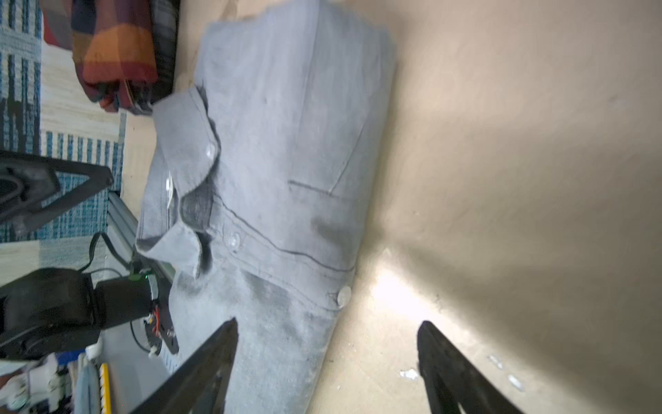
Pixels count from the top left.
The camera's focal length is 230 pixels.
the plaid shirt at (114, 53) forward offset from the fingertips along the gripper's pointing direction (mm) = 247
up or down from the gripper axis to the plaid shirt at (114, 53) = up
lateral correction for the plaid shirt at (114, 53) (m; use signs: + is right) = -0.236
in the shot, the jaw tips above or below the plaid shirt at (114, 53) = below
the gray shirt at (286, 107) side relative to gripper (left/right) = left
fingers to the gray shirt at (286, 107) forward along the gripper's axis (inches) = 2.3
